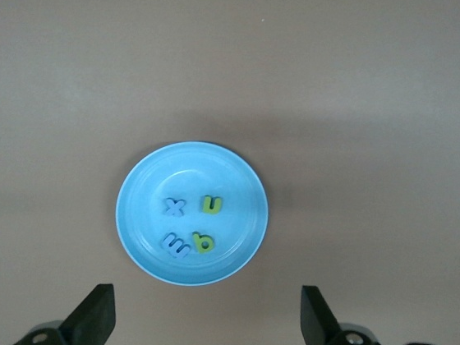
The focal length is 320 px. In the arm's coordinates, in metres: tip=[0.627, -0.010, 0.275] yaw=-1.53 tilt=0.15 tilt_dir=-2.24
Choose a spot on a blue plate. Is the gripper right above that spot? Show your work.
Blue plate: at (193, 210)
Spot straight below the gripper: (197, 192)
Error right in the image ≈ -0.006 m
Error up in the image ≈ -0.026 m
Image right, in the arm's axes = (cos(yaw), sin(yaw)) = (cos(-1.53), sin(-1.53)) = (0.041, -0.999)
Image up, in the arm's axes = (-sin(yaw), cos(yaw)) = (0.999, 0.041)
Move = error right × image right + error up × image up = -0.006 × (0.041, -0.999) + (-0.026) × (0.999, 0.041) = (-0.026, 0.005) m
New position = tip + move = (0.627, -0.010) + (-0.026, 0.005) = (0.601, -0.005) m
Distance to move = √((-0.026)² + 0.005²) = 0.026 m
Lined up (within 0.02 m)? 0.026 ≥ 0.02, so no
